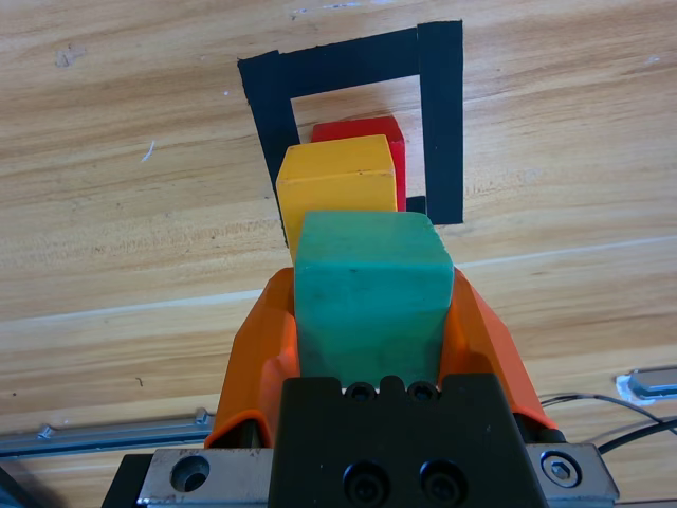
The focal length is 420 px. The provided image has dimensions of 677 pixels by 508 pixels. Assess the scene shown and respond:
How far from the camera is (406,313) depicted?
0.111m

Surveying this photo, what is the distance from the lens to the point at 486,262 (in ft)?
0.819

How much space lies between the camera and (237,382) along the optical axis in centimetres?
9.2

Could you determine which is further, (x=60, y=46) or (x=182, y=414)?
(x=182, y=414)

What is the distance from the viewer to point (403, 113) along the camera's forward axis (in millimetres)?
203

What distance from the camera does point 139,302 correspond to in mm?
269

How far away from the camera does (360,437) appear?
0.220ft

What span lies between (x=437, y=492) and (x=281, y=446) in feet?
0.081

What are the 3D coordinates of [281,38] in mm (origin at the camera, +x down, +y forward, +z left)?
(-98, 186, 25)

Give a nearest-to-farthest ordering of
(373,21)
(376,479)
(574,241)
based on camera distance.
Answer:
(376,479), (373,21), (574,241)

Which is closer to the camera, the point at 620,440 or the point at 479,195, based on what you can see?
the point at 479,195

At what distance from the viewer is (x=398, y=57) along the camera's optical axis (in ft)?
0.623

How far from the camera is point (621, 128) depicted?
20.6 centimetres

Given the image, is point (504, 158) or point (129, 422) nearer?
point (504, 158)

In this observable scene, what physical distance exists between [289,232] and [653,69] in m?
0.186

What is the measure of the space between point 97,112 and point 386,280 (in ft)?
0.595

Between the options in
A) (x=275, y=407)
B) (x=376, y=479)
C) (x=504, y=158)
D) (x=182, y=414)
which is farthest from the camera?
(x=182, y=414)

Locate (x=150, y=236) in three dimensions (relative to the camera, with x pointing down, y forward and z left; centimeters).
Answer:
(-1.2, 24.2, 10.9)

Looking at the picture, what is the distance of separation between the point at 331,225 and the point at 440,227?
0.129m

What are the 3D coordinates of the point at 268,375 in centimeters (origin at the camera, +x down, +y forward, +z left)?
(2.6, 9.3, 1.5)

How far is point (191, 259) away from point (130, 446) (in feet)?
0.607

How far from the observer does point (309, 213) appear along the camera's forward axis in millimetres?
133

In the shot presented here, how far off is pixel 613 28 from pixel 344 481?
0.714ft
